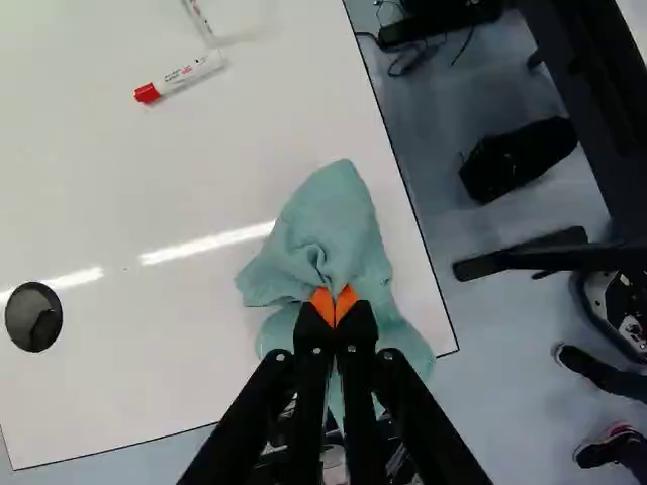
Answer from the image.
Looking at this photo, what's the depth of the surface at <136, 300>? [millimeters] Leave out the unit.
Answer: 301
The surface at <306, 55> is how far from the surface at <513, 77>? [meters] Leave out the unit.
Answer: 1.349
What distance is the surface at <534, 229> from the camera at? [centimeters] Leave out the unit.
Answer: 108.3
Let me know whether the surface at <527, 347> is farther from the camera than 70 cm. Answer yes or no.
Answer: Yes.
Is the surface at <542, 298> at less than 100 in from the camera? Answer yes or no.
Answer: Yes.
